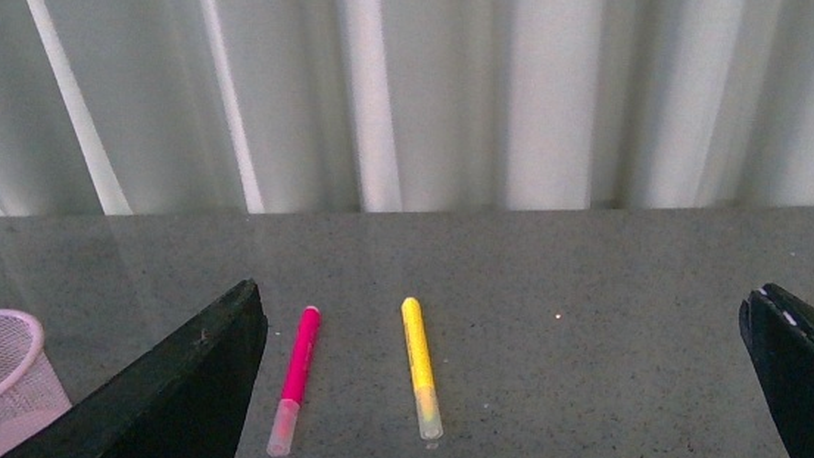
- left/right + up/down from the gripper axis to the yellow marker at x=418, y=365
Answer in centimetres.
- To line the gripper up with the yellow marker at x=418, y=365 in its own frame, it should move 3.0 cm to the left and 28.6 cm down.
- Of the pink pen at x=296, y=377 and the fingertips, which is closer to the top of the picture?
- The fingertips are nearer the top of the picture than the pink pen at x=296, y=377.
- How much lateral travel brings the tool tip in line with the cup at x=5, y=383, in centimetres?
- For the cup at x=5, y=383: 25.5 cm to the left.
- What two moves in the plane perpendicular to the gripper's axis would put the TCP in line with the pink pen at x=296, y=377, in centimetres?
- The in-plane displacement from the gripper axis to the pink pen at x=296, y=377 amounts to 12.3 cm to the left and 28.8 cm down.
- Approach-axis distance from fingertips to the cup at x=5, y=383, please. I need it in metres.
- Approximately 0.144 m.
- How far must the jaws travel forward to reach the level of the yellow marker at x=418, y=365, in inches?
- That'd be 9.4 in.
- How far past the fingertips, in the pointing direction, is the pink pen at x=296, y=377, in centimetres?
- 22.7 cm more.
